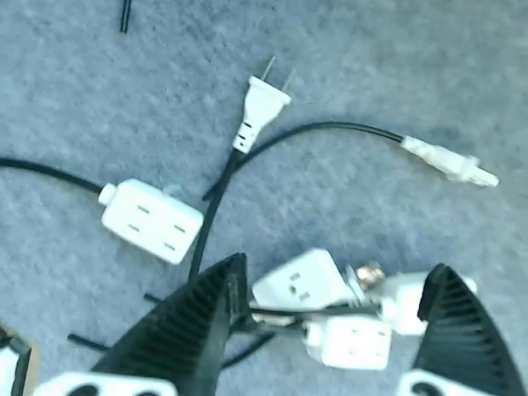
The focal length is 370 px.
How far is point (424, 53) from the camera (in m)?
0.202
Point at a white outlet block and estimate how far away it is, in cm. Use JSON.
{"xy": [153, 218], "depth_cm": 20.2}
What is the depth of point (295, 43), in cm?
19.9
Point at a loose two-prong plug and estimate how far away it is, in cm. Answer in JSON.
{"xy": [262, 102], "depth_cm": 20.3}
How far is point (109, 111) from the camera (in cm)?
20.5
